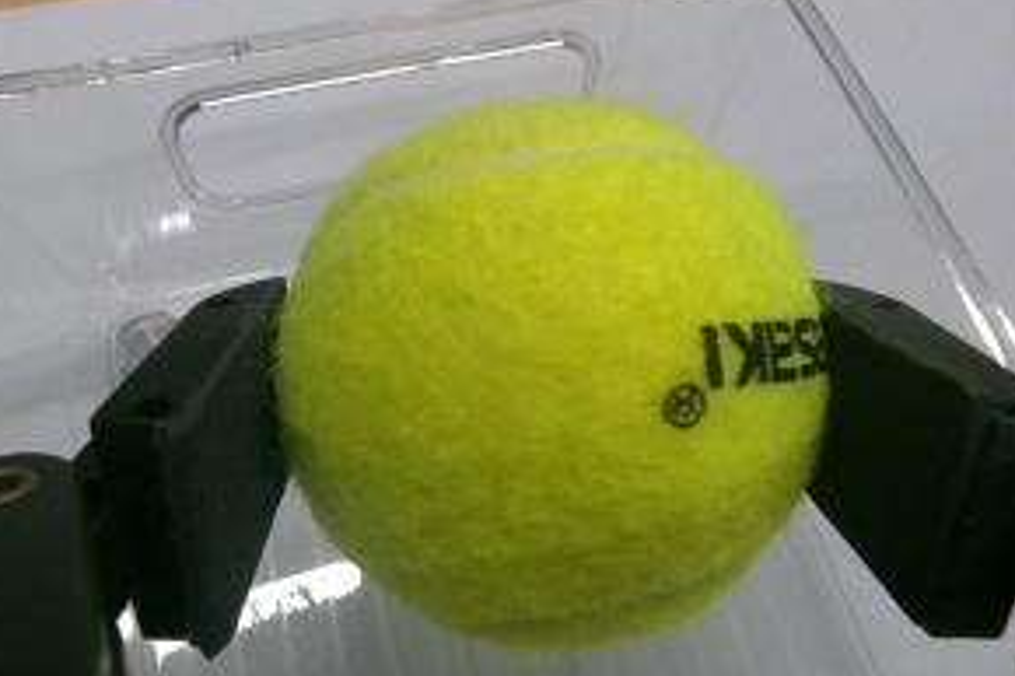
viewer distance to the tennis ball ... 0.078 m
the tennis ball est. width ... 0.066 m
